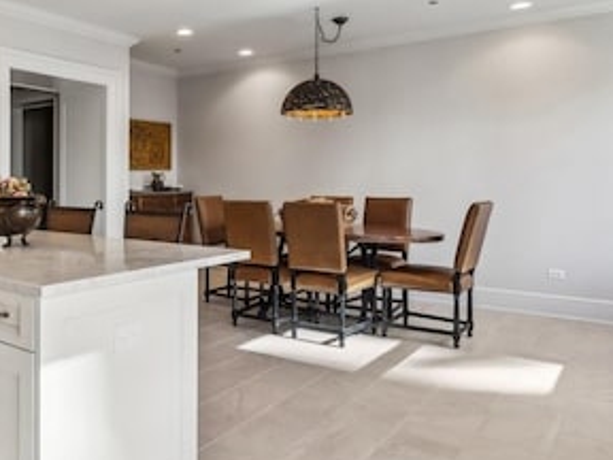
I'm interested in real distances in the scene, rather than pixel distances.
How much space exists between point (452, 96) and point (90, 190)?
3649mm

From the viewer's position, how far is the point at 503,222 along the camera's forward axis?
5870 mm

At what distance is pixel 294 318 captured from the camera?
4472 mm

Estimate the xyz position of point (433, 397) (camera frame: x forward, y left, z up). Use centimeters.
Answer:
(349, -64, -89)

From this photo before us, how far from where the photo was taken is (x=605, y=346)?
4772 mm

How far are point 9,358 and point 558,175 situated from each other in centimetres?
509

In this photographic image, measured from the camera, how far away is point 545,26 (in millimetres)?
5587

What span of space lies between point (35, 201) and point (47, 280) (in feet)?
2.58

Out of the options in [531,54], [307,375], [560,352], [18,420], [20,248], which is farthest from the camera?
[531,54]

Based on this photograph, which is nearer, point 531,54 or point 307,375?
point 307,375

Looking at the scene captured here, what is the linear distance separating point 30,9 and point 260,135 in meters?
3.17

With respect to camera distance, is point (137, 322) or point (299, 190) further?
point (299, 190)

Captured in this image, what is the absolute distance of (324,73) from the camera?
657cm

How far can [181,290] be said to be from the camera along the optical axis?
6.47ft

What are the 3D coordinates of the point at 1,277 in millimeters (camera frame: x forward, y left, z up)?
(1480, 822, -132)

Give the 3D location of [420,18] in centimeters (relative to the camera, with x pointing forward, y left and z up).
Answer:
(551, -96, 189)

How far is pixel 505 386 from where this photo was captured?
3.75 metres

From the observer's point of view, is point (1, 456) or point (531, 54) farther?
point (531, 54)

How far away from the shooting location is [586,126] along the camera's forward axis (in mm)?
5503

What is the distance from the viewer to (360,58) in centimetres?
636

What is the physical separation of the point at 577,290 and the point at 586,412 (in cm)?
238

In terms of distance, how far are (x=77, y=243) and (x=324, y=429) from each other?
1469 mm

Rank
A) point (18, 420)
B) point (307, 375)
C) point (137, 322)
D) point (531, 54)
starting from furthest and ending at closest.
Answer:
1. point (531, 54)
2. point (307, 375)
3. point (137, 322)
4. point (18, 420)
